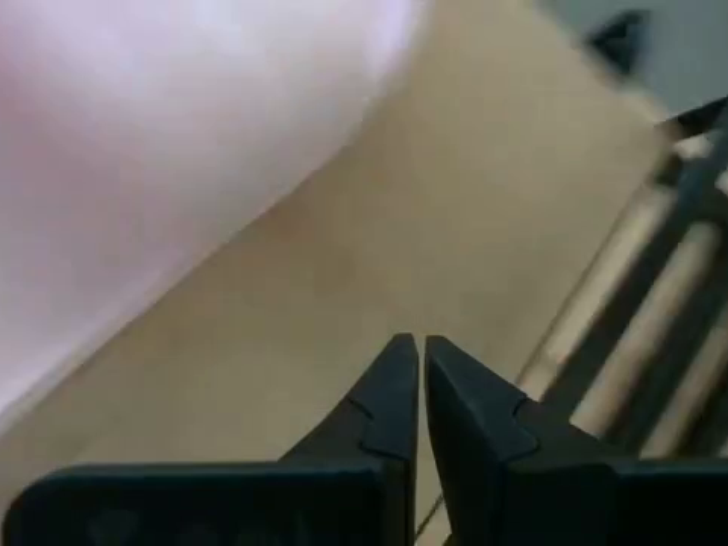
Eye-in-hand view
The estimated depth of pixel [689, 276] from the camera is 338 mm.
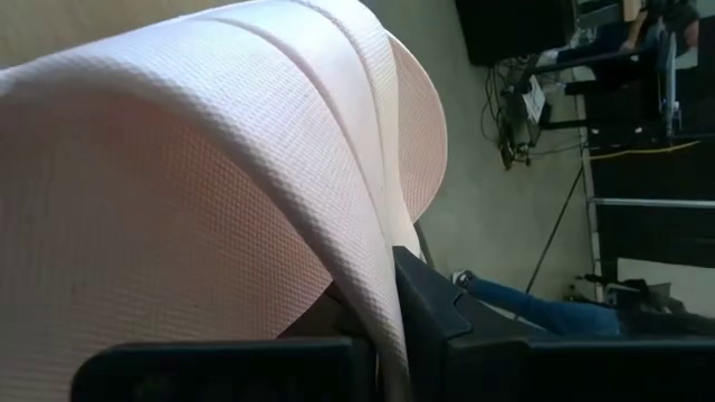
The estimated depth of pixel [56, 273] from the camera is 103 mm.
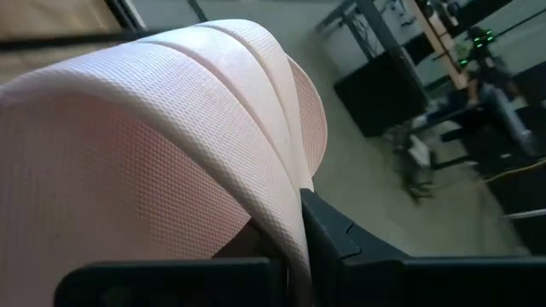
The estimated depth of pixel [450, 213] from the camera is 2932 mm.
